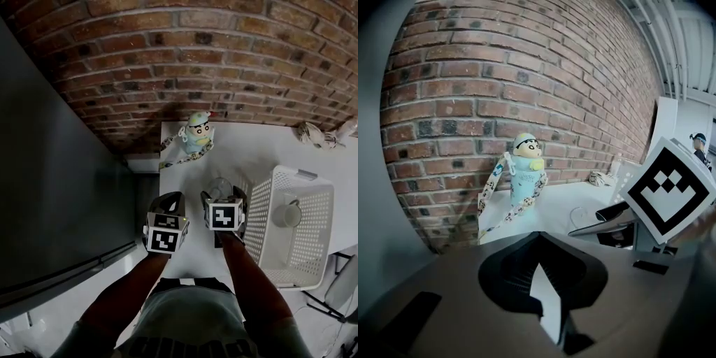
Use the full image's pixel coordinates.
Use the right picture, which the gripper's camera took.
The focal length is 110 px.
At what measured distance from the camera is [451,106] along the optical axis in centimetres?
21.5

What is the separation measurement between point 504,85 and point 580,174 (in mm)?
547

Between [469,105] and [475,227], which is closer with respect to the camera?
[469,105]

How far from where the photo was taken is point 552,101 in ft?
1.105

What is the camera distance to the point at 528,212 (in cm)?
29.7

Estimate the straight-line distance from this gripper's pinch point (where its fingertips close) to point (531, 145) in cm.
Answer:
17.9

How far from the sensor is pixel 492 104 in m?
0.265

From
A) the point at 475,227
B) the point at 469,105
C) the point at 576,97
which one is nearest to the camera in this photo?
the point at 469,105

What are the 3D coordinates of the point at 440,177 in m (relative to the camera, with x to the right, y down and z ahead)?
(-0.317, -0.007, 0.279)

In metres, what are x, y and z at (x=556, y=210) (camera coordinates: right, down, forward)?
(0.068, 0.106, 0.347)

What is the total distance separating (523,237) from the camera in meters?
0.095

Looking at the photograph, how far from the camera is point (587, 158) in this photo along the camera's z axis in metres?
0.552

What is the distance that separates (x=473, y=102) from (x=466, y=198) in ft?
1.055

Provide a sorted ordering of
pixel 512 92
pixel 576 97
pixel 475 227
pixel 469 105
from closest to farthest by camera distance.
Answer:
1. pixel 469 105
2. pixel 512 92
3. pixel 576 97
4. pixel 475 227

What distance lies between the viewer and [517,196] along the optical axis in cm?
26.5

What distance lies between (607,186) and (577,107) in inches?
20.06

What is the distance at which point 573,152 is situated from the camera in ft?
1.591

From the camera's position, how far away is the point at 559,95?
33.5 cm

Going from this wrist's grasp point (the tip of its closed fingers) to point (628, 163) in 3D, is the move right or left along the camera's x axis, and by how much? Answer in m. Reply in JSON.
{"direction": "right", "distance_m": 0.218}

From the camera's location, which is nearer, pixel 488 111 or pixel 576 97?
pixel 488 111

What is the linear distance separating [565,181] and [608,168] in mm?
440

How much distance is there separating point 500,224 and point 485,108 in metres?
0.325

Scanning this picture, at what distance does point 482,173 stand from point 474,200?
116 mm

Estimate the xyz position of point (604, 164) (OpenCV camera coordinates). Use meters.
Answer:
(0.461, -0.106, 0.660)

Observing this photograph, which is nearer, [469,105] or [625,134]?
[469,105]

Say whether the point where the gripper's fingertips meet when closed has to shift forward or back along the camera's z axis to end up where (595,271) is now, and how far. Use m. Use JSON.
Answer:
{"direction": "back", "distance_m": 0.069}

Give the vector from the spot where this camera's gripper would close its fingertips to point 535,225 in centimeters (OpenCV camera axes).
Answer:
(-1.3, 7.1, 16.5)
